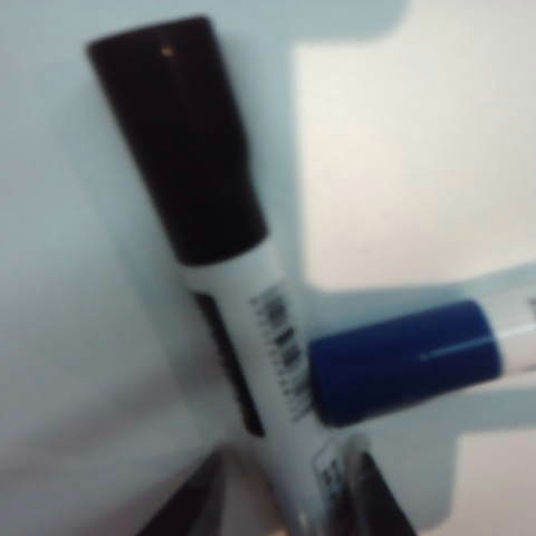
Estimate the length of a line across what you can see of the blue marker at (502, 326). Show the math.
True size ≈ 1.3 cm
Edge pixels: (494, 296), (514, 372)
Size in pixels = sqrt((514 - 494)^2 + (372 - 296)^2) = 79 px
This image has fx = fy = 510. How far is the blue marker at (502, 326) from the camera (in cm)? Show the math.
Distance from the camera = focal length * true size / size in pixels = 510 * 1.3 / 79 = 8.4 cm
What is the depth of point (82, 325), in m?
0.093
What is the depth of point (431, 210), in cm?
9.2
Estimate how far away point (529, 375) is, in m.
0.108
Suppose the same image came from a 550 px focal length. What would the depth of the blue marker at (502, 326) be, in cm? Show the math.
Distance from the camera = focal length * true size / size in pixels = 550 * 1.3 / 79 = 9.1 cm
